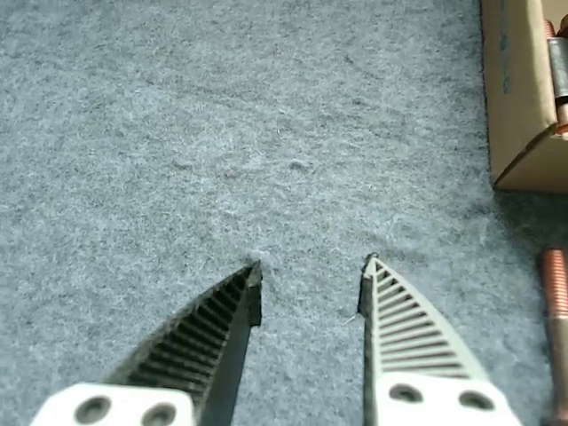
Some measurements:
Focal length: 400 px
depth at the copper-coloured threaded bolt near <556, 302>: 16.0 cm
farther of point <297, 289> and point <15, 194>: point <15, 194>
point <414, 261> camera range: 17.7 cm
deeper object, point <433, 375> vs point <277, 330>: point <277, 330>
